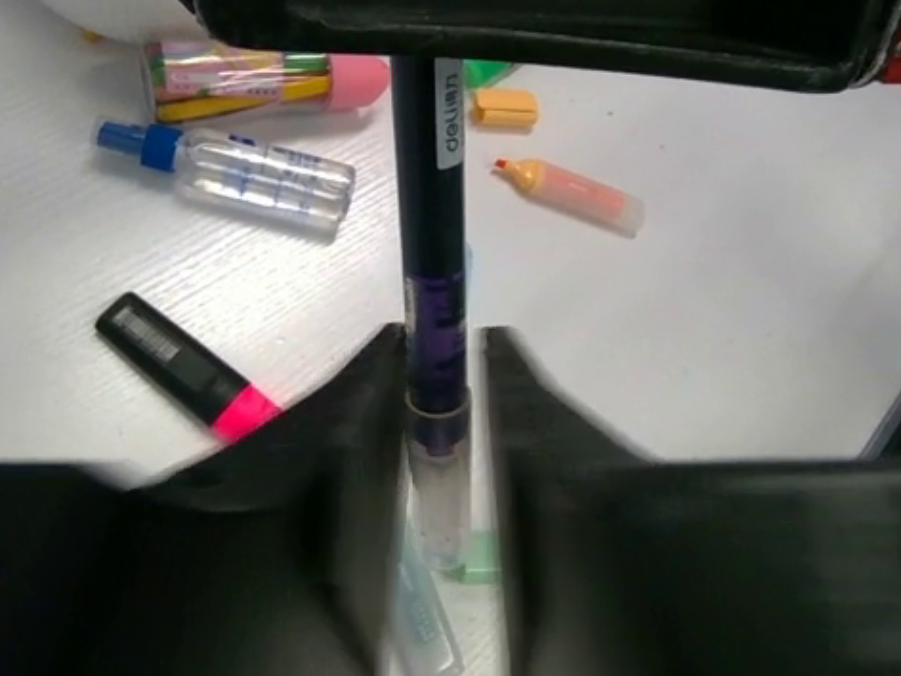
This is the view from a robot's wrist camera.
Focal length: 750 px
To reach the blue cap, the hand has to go left.
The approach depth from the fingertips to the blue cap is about 19.6 cm.
